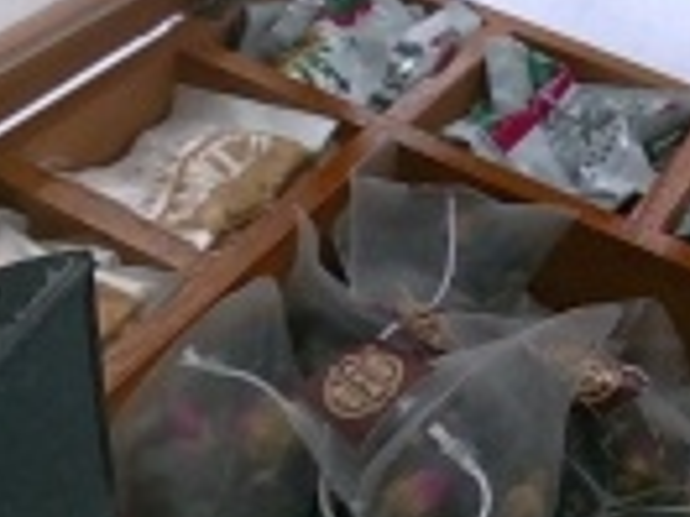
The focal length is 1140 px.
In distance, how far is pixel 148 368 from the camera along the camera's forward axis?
20.9cm

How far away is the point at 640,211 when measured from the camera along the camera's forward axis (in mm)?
252

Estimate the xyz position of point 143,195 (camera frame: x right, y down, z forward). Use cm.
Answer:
(-4.4, -1.4, 25.6)

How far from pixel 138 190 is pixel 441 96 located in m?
0.078

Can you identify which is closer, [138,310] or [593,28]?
[138,310]

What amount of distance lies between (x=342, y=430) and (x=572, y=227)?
7.9cm

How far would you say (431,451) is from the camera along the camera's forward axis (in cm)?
19.3

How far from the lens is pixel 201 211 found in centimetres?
24.6

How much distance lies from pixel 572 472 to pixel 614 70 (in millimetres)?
126

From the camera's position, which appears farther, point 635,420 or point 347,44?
point 347,44

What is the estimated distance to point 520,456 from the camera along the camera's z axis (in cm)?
19.5

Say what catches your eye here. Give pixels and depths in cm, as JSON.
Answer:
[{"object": "pale paper packet", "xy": [201, 169], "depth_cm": 25.7}]

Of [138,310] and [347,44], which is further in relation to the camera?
[347,44]

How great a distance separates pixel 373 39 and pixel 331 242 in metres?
0.078

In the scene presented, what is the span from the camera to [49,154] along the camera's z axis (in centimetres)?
26.1

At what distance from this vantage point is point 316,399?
0.206 meters

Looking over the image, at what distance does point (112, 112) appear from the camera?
0.909ft

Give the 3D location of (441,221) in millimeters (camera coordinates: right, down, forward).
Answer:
(21, -8, 243)
